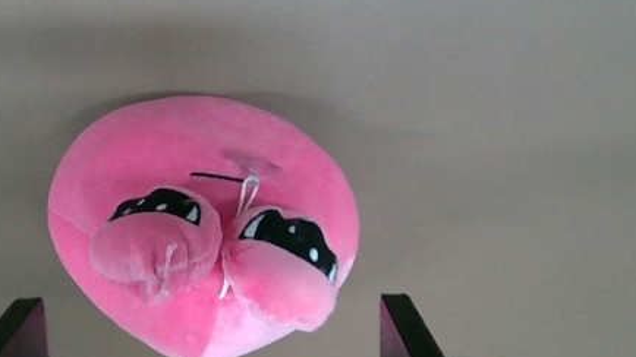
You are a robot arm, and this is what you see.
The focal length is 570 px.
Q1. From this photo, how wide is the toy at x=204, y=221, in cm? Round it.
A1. approx. 17 cm

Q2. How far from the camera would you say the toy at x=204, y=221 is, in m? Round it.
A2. approx. 0.24 m

